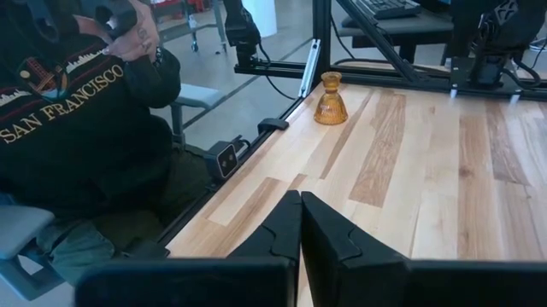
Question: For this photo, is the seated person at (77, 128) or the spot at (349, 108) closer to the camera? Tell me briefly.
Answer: I'd say the seated person at (77, 128).

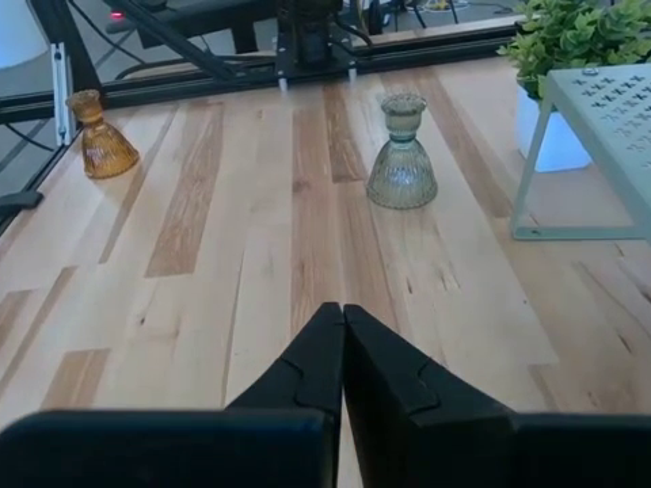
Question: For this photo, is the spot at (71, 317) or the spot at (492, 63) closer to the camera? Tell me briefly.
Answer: I'd say the spot at (71, 317).

